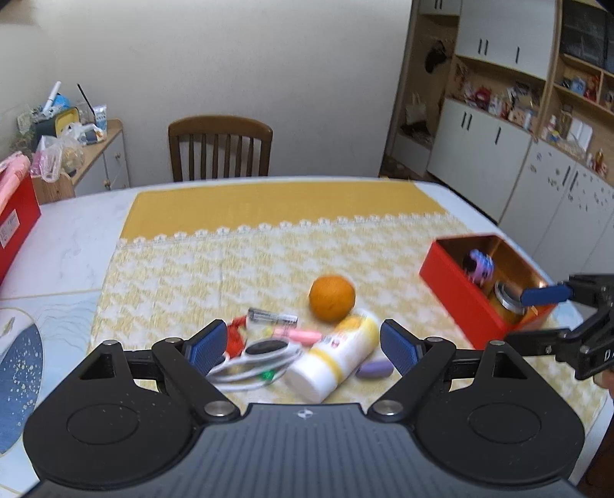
Compute the depth of the red box at (465, 301) in camera coordinates. Report lengths in inches. Number only. 13.1
Compute the depth of the orange fruit at (331, 294) in camera coordinates. Report lengths in inches. Number only. 12.3
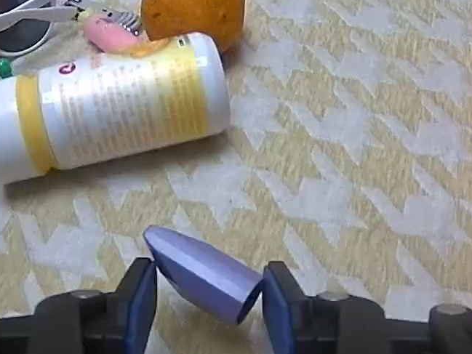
Compute the depth of the small purple cap at (213, 280) in camera coordinates. Report lengths in inches. Number only. 5.4
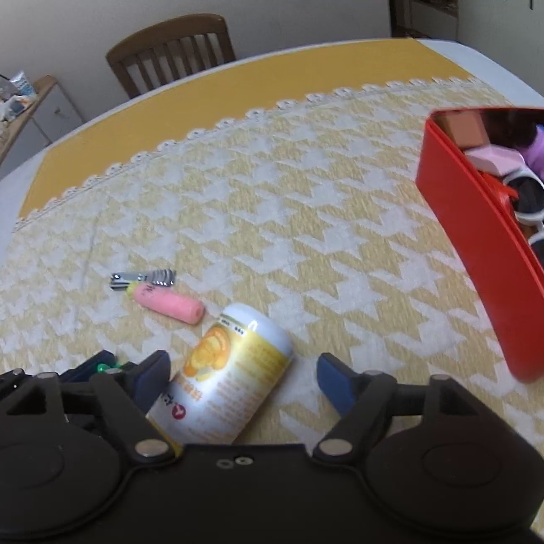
Compute the depth of the red box at (468, 214) in camera coordinates. Report lengths in inches. Number only. 6.0
